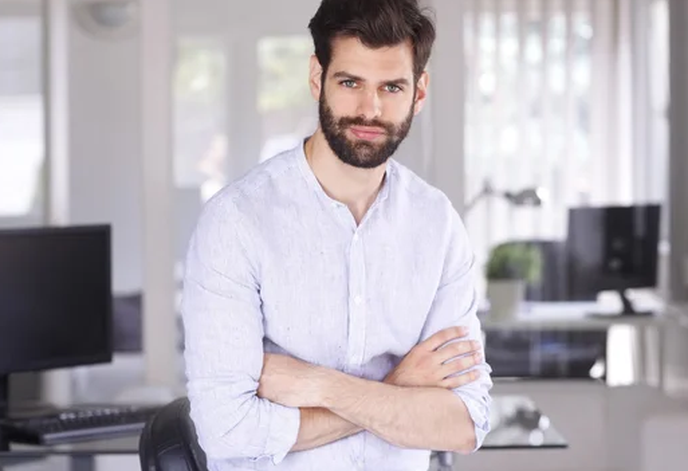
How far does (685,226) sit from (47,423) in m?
2.82

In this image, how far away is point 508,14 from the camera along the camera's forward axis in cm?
540

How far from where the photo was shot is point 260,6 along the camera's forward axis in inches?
213

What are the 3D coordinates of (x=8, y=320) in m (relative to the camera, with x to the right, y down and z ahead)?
(-0.86, 0.22, 3.77)

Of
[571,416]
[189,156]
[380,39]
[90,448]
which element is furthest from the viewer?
[189,156]

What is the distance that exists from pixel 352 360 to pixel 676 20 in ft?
11.6

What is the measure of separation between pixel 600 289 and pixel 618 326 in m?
0.16

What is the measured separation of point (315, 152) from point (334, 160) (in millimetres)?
33

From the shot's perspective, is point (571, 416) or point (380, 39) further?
point (571, 416)

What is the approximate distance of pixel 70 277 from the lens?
388cm

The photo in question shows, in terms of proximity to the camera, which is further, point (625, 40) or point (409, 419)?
point (625, 40)

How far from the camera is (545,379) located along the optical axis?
18.1 ft

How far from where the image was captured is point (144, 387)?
5.06m

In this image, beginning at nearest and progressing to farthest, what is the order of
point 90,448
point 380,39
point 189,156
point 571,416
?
point 380,39 < point 90,448 < point 571,416 < point 189,156

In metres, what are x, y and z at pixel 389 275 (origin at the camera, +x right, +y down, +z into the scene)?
(0.07, 0.06, 2.26)

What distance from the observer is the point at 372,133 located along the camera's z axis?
2.17 m

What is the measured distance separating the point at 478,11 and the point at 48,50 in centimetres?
178

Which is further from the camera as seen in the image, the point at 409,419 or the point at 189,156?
the point at 189,156

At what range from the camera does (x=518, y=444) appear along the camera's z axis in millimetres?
3776

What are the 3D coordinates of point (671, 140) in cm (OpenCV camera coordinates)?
(122, -35, 544)

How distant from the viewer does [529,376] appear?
5529 millimetres

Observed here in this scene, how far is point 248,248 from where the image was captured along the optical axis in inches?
85.6

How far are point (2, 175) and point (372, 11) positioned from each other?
163 inches
